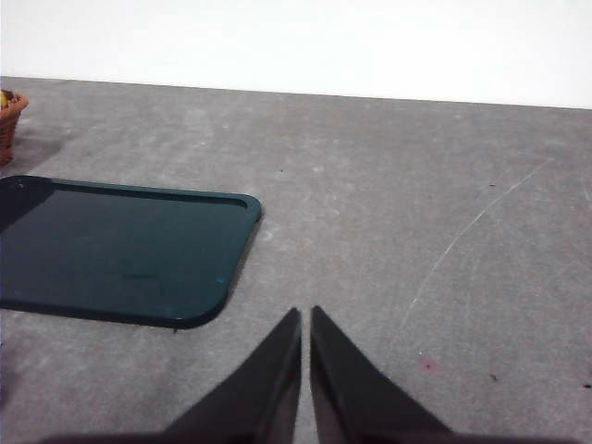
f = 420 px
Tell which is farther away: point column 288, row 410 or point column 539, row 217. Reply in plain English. For point column 288, row 410 versus point column 539, row 217, the deeper object is point column 539, row 217.
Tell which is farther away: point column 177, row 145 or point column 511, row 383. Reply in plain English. For point column 177, row 145 versus point column 511, row 383, the deeper object is point column 177, row 145.
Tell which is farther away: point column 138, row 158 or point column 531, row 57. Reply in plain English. For point column 138, row 158 versus point column 531, row 57, the deeper object is point column 531, row 57.
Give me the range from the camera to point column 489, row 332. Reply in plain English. In this image, the depth of point column 489, row 332 is roughly 27.4 centimeters.
